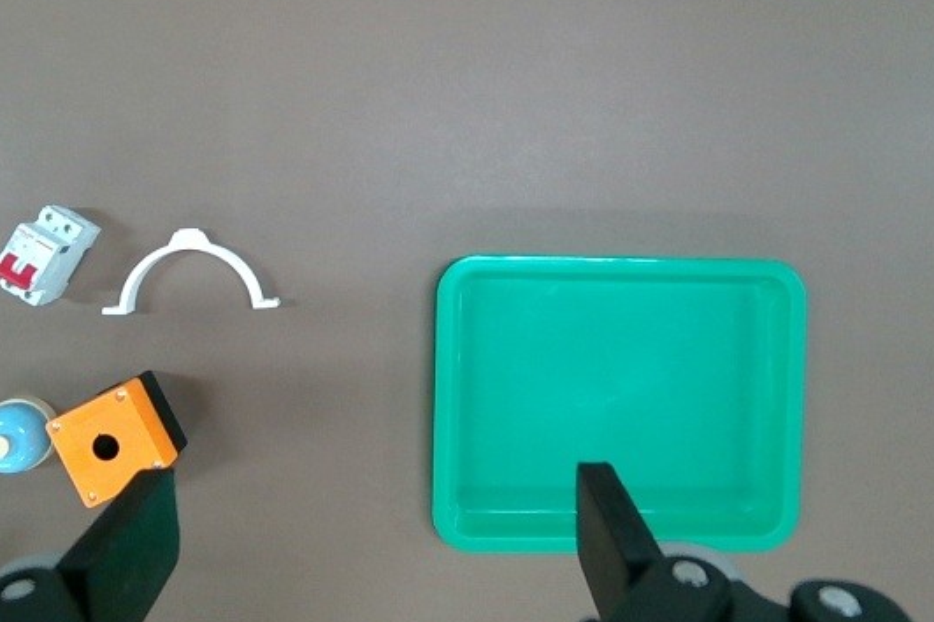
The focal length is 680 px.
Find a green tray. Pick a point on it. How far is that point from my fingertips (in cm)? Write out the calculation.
Where the fingertips would meet: pixel (377, 477), depth ≈ 16.4 cm
Green tray: pixel (657, 368), depth ≈ 62.6 cm
Forward = object depth - fingertip depth = 62.6 - 16.4 = 46.2 cm
Right of the fingertips ≈ 22.8 cm
Down from the fingertips ≈ 6.8 cm
Total distance = √(forward² + right² + down²) = √(46.2² + 22.8² + 6.8²) = 52.0 cm
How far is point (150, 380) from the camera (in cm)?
59.8
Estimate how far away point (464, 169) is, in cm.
61.6
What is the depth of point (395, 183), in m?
0.614
